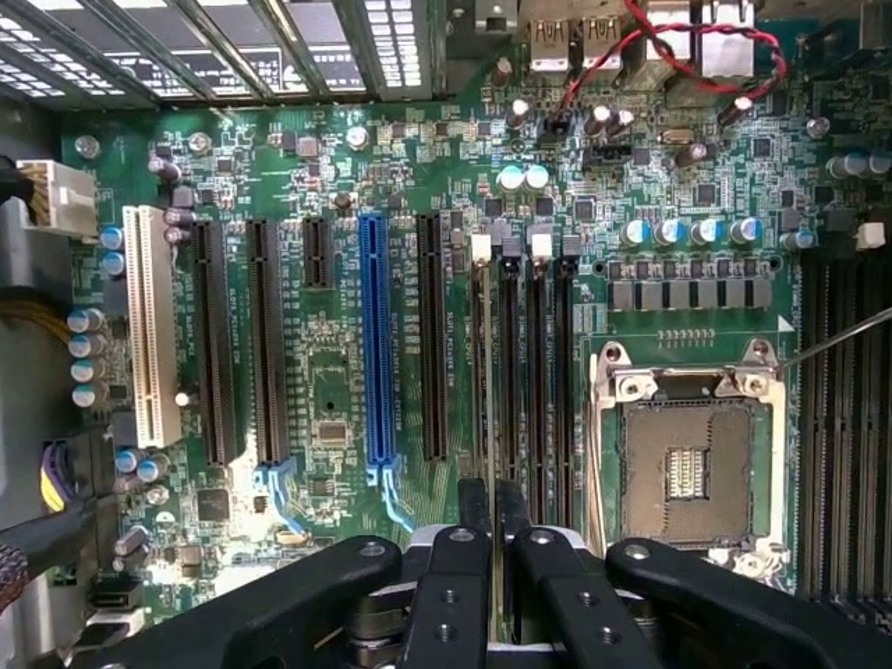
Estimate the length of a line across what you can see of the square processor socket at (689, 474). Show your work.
Actual size ≈ 4.8 cm
Endpoints: (625, 473), (749, 475)
Apparent size = sqrt((749 - 625)^2 + (475 - 473)^2) = 124 px
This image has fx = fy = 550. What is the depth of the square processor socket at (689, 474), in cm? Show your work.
Depth = focal length * actual size / apparent size = 550 * 4.8 / 124 = 21.3 cm
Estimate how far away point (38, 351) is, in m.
0.193
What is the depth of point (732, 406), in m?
0.206
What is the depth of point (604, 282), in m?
0.204
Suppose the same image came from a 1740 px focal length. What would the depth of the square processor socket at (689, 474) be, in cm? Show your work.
Depth = focal length * actual size / apparent size = 1740 * 4.8 / 124 = 67.4 cm
